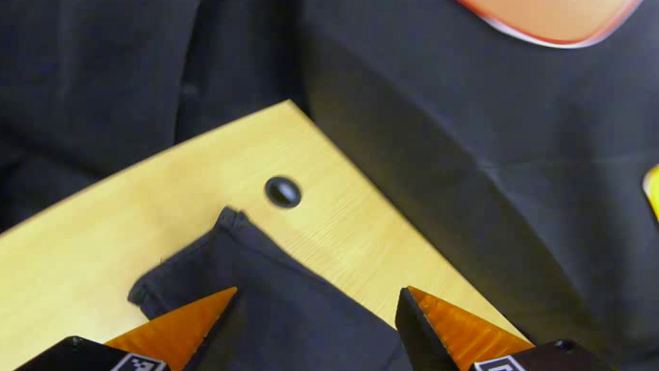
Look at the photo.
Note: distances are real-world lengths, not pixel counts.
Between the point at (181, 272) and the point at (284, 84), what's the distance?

392 mm

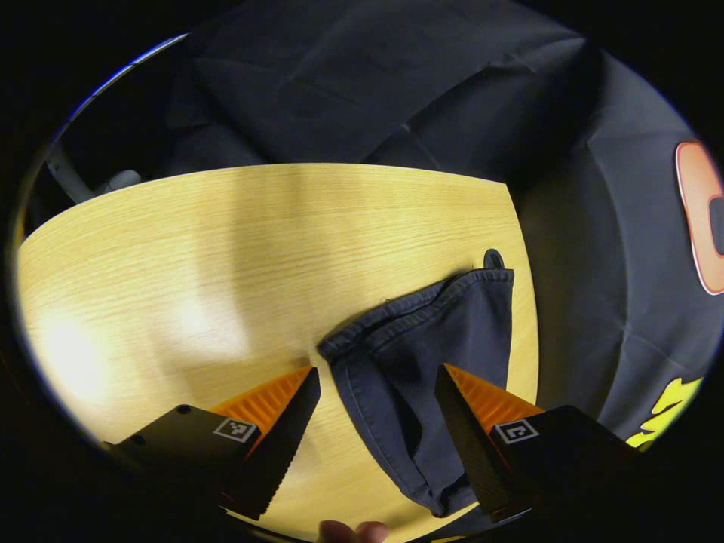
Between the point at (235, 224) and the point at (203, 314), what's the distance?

72 mm

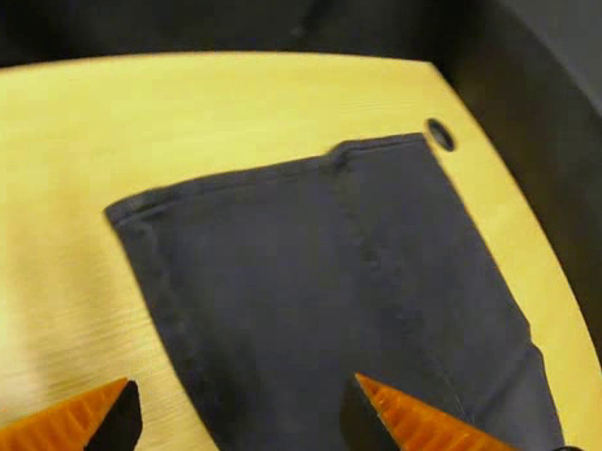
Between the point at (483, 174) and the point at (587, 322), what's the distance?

267 mm

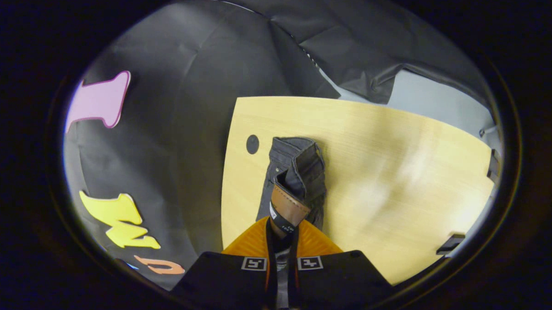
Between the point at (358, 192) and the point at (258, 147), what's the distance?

273 mm

